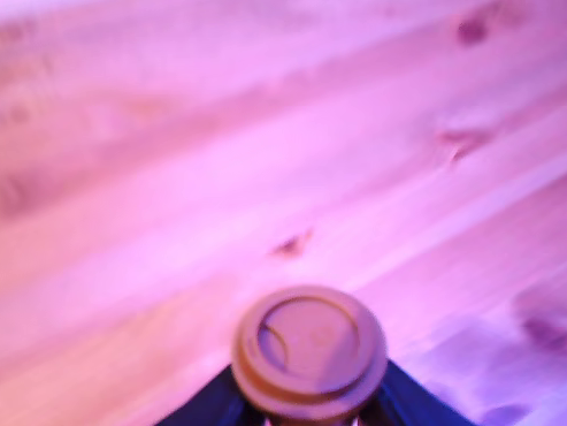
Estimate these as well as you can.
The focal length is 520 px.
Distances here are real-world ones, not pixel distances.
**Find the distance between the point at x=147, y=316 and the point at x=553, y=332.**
8.0 inches

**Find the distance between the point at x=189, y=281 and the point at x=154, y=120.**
5.5 inches

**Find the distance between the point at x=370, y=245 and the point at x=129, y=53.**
10.1 inches

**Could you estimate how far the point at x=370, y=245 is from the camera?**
11.5 inches

